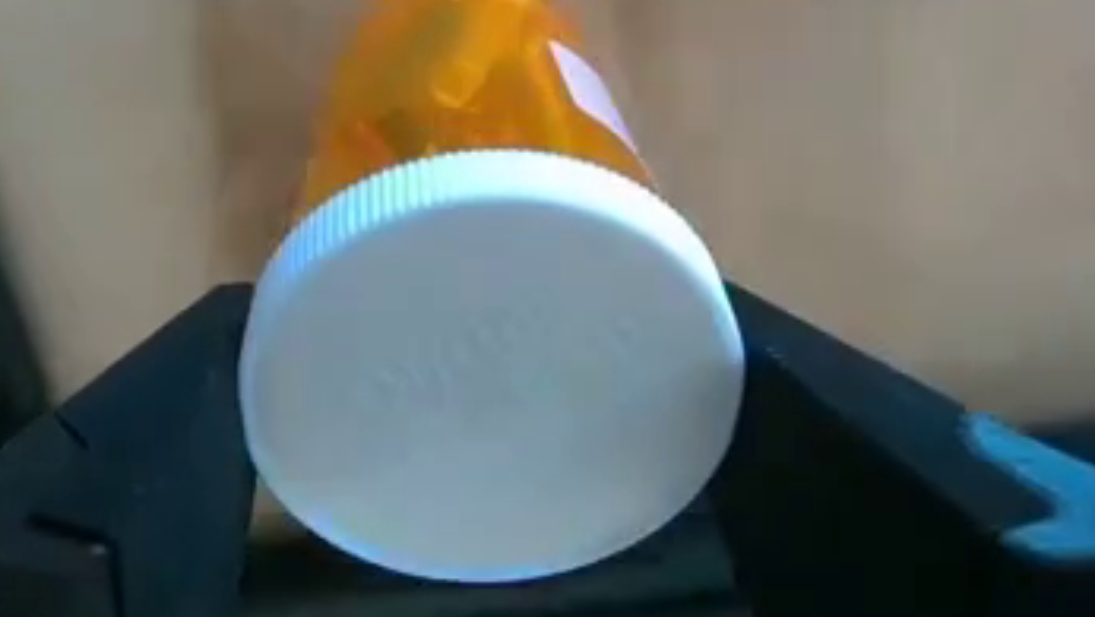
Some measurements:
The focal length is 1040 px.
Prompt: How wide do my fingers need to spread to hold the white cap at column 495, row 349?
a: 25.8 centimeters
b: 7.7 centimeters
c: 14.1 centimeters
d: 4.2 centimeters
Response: d

